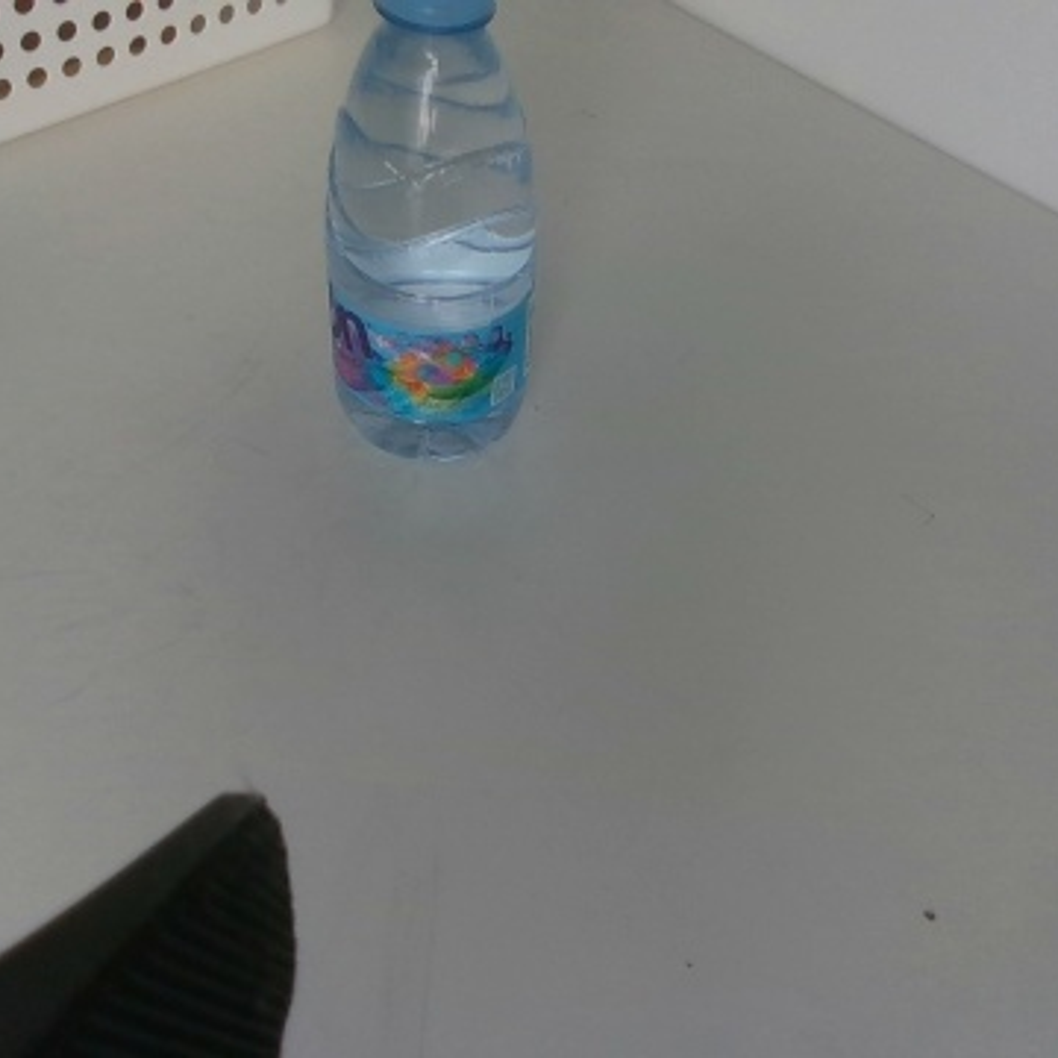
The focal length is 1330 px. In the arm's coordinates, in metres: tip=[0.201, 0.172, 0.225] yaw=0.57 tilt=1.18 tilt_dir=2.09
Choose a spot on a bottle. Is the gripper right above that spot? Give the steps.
Bottle: pixel (430, 268)
Spot straight below the gripper: below the picture
Gap right in the picture ≈ -0.053 m
Gap up in the picture ≈ 0.277 m
Picture right, in the arm's axes = (cos(yaw), sin(yaw)) = (cos(0.57), sin(0.57)) = (0.842, 0.540)
Picture up, in the arm's axes = (-sin(yaw), cos(yaw)) = (-0.540, 0.842)
Move = gap right × picture right + gap up × picture up = -0.053 × (0.842, 0.540) + 0.277 × (-0.540, 0.842) = (-0.194, 0.205) m
Target = tip + move = (0.201, 0.172) + (-0.194, 0.205) = (0.007, 0.377) m
Distance to move = √((-0.194)² + 0.205²) = 0.282 m
Lined up (within 0.02 m)? 0.282 ≥ 0.02, so no
